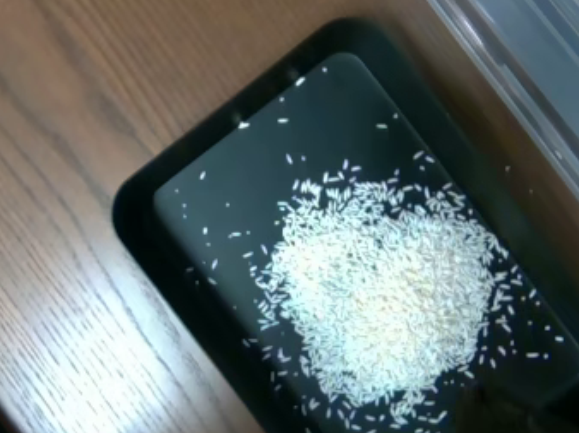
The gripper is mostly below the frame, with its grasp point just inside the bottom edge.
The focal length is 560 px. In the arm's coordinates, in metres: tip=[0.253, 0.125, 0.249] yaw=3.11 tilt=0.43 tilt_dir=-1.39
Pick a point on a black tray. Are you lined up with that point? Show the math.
Black tray: at (340, 105)
Where the gripper would land: (250, 253)
Gap right in the image ≈ 0.054 m
Gap up in the image ≈ 0.093 m
Image right, in the arm's axes = (cos(yaw), sin(yaw)) = (cos(3.11), sin(3.11)) = (-1.000, 0.032)
Image up, in the arm's axes = (-sin(yaw), cos(yaw)) = (-0.032, -1.000)
Move = gap right × image right + gap up × image up = 0.054 × (-1.000, 0.032) + 0.093 × (-0.032, -1.000) = (-0.057, -0.091) m
New position = tip + move = (0.253, 0.125) + (-0.057, -0.091) = (0.196, 0.034) m
Distance to move = √((-0.057)² + (-0.091)²) = 0.107 m
Lined up (within 0.02 m)? 0.107 ≥ 0.02, so no
